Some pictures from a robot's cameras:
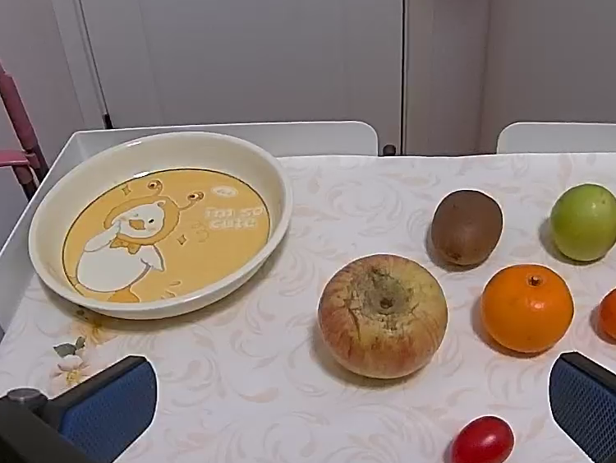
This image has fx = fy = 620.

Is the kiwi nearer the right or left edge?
right

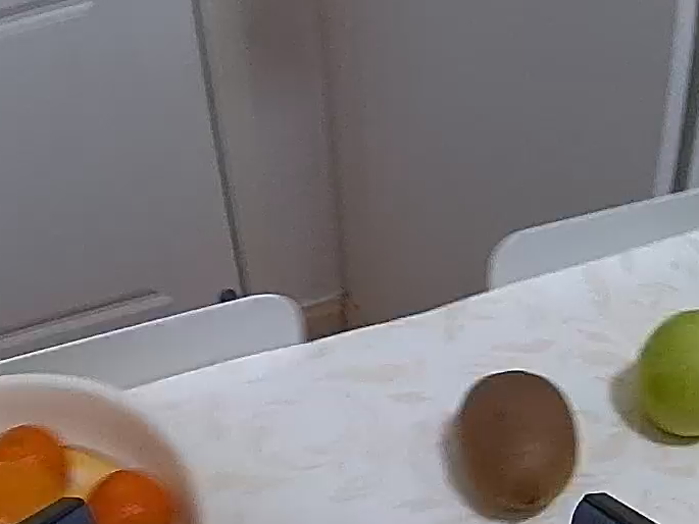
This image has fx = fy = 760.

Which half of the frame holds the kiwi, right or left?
right

